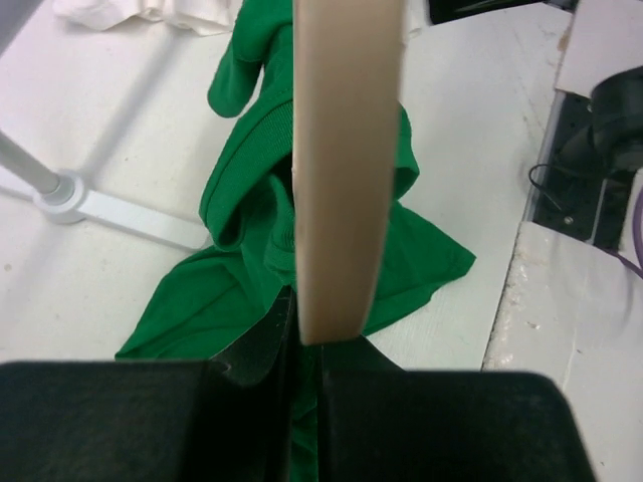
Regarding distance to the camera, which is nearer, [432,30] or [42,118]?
[42,118]

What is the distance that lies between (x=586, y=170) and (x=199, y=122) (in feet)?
1.57

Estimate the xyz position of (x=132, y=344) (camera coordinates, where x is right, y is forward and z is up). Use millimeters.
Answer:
(-207, 412, -107)

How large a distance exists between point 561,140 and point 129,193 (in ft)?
1.82

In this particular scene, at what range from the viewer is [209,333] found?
1.402 ft

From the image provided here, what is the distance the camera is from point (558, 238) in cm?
47.8

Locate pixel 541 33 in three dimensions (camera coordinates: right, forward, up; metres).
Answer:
(0.310, 0.563, 0.306)

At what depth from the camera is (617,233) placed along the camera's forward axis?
1.604 ft

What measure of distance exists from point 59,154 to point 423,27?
0.51 metres

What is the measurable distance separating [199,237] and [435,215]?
28.2 cm

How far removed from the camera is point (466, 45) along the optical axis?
551mm

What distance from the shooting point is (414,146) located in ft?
1.66

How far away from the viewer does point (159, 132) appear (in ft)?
1.61

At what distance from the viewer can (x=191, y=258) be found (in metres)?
0.43

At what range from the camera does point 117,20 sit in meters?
0.51

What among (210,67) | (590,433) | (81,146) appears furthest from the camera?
(210,67)

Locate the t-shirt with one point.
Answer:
(251,211)

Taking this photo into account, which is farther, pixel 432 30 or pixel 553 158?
pixel 432 30
